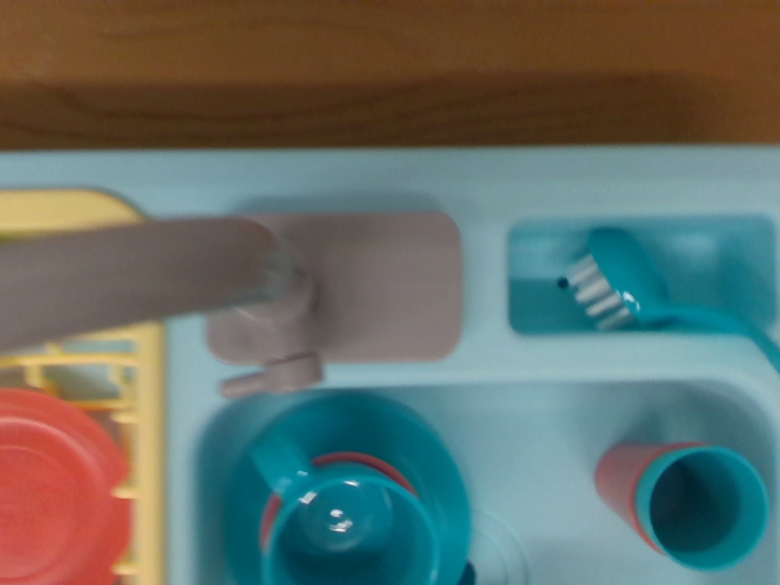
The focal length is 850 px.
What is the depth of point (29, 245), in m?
0.13
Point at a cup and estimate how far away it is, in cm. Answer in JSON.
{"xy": [694, 497], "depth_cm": 32.5}
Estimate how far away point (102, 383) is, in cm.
33.9
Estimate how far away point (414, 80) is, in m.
0.39
